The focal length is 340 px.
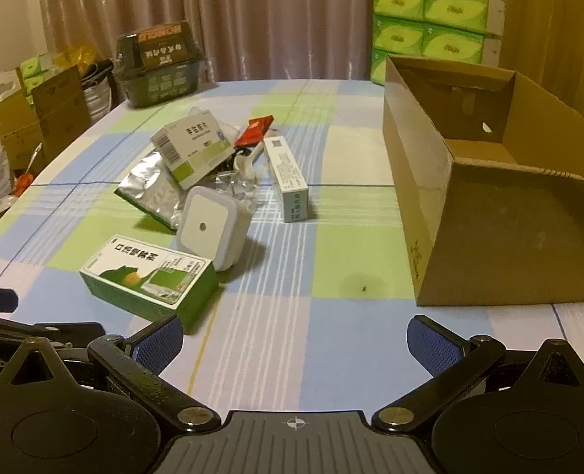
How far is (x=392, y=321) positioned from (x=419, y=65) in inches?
14.46

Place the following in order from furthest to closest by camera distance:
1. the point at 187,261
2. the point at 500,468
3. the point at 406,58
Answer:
the point at 406,58
the point at 187,261
the point at 500,468

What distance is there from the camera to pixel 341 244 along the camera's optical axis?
1.062 ft

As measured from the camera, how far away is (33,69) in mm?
1042

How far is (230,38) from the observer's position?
141.1cm

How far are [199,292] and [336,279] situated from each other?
114mm

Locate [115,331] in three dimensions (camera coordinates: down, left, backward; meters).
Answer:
(0.078, 0.146, -0.250)

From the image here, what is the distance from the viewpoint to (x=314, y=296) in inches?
10.82

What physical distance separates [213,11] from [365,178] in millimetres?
1399

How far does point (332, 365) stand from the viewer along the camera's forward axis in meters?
0.226

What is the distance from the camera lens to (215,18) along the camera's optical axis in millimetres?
1334

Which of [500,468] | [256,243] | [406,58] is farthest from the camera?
[406,58]

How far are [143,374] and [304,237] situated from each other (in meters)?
0.269

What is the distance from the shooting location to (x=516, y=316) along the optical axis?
0.784 ft

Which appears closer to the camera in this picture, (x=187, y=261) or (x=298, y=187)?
(x=187, y=261)

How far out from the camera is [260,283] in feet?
0.945

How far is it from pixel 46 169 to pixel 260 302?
19.80 inches

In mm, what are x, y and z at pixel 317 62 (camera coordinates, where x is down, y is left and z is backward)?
(-824, -118, -1472)

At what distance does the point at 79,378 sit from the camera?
7.5cm

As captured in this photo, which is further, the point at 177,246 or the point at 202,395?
the point at 177,246

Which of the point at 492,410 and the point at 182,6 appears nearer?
the point at 492,410

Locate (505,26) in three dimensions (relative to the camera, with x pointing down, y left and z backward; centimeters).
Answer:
(-50.1, -50.8, -58.2)

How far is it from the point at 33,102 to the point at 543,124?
4.610ft
